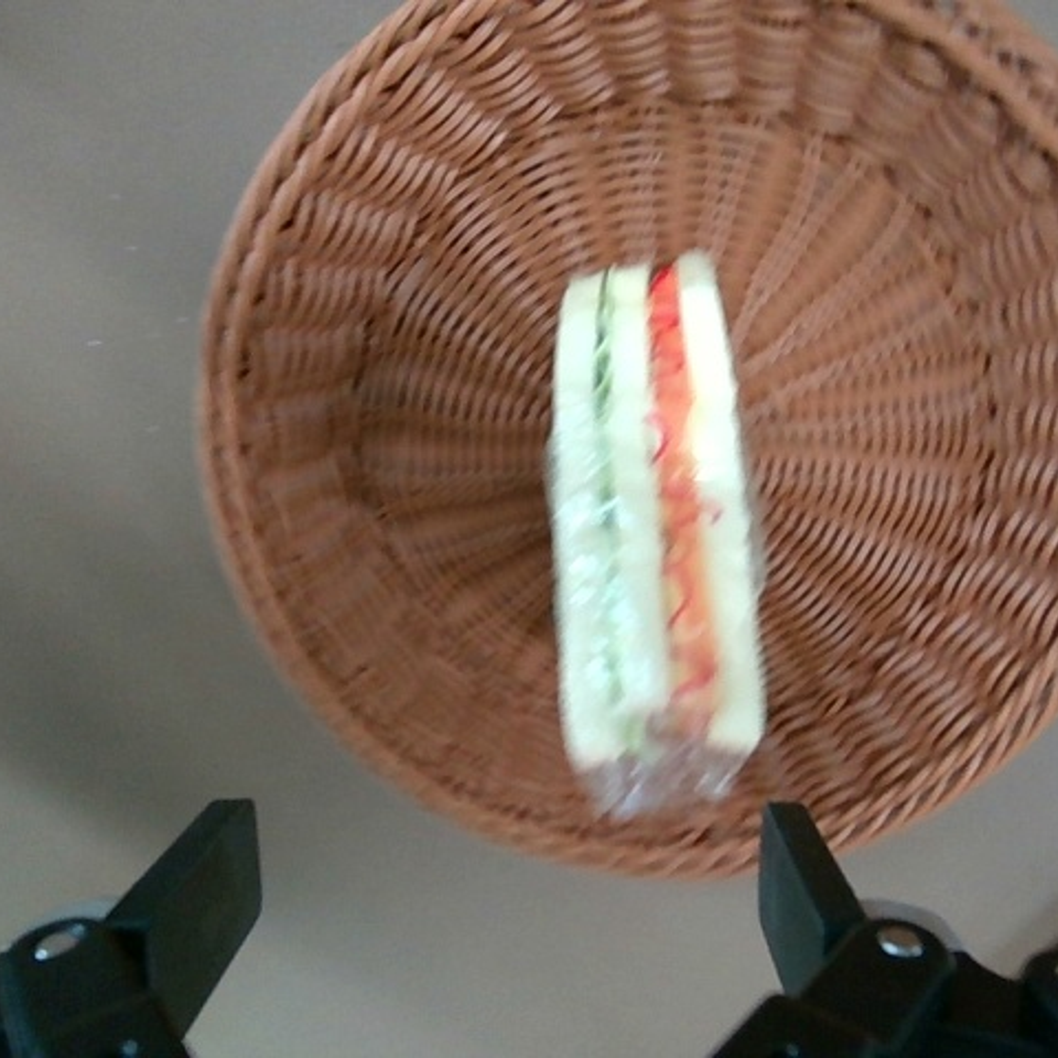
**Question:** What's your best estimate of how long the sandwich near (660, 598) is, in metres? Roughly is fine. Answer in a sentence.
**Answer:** The estimate for the length of the sandwich near (660, 598) is 0.16 metres.

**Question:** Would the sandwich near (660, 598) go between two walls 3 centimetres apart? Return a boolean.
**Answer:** False

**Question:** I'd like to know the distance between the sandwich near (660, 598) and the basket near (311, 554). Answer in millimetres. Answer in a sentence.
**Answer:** The distance separating the sandwich near (660, 598) and the basket near (311, 554) is roughly 139 millimetres.

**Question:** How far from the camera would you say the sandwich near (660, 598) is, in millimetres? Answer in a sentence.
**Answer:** Seen from the camera, the sandwich near (660, 598) lies at a depth of 215 millimetres.

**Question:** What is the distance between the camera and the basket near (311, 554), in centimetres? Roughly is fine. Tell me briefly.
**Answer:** The basket near (311, 554) sits 30 centimetres from the camera.

